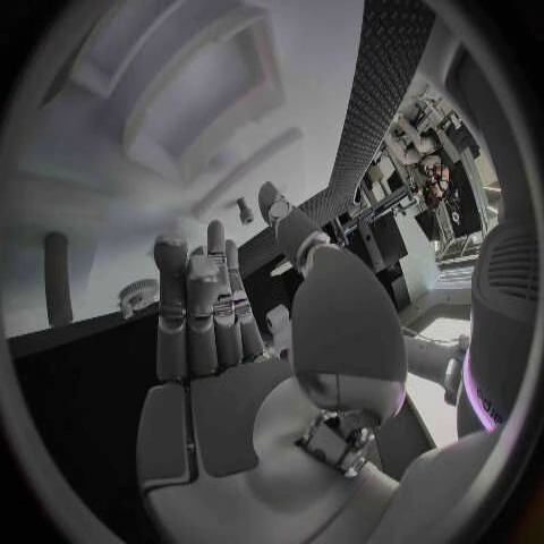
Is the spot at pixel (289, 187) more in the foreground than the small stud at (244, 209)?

Nope

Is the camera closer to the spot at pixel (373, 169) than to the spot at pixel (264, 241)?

Nope

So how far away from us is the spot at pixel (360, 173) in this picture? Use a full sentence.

Looking through the camera, the spot at pixel (360, 173) is about 27.2 centimetres away.

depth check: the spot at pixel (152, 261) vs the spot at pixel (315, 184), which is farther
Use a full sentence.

Given the spot at pixel (152, 261) and the spot at pixel (315, 184), the farther one from the lens is the spot at pixel (315, 184).

